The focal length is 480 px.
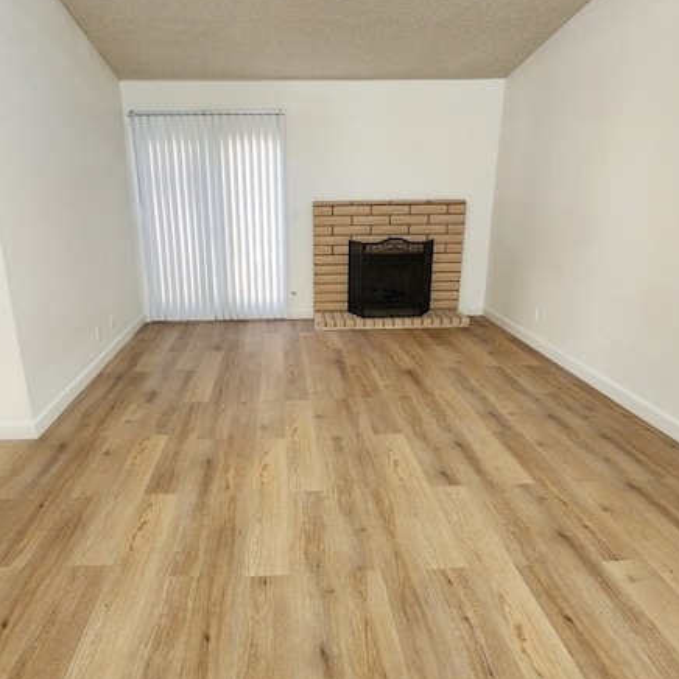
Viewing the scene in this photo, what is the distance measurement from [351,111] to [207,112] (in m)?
1.40

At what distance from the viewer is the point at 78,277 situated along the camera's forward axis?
324 centimetres

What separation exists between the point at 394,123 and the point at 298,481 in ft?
13.2

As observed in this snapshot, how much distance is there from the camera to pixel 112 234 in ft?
13.4

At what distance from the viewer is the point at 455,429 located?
2741 mm

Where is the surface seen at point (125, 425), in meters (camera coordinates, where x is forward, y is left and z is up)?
(2.67, 1.26, -0.51)

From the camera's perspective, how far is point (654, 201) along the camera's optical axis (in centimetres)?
289

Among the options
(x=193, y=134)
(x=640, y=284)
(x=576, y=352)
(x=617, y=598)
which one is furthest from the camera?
(x=193, y=134)

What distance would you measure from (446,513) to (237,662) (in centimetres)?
103

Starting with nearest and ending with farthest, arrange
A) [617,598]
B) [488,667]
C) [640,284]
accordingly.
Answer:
[488,667] < [617,598] < [640,284]

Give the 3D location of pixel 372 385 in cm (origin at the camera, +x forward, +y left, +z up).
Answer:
(337, -22, -33)

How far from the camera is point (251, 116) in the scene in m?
4.72

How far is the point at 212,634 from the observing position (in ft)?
4.47

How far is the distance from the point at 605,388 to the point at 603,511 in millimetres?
1426

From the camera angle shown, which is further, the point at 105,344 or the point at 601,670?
the point at 105,344

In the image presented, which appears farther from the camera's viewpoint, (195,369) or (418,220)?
(418,220)

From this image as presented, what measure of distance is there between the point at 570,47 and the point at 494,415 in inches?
109

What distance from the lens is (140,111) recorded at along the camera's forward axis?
4583 millimetres

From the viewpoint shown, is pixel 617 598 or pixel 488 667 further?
pixel 617 598

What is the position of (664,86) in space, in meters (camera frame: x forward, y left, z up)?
(2.83, -1.73, 1.35)

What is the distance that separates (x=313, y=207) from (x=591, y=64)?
98.7 inches

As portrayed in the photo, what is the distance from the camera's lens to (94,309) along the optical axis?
3514mm

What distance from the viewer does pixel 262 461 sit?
233 centimetres
